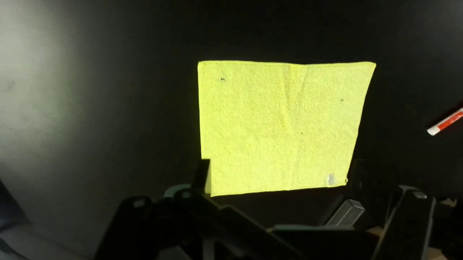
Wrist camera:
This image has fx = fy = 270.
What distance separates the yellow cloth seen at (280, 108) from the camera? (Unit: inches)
Looks like 22.0 in.
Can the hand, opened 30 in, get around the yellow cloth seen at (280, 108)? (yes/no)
yes
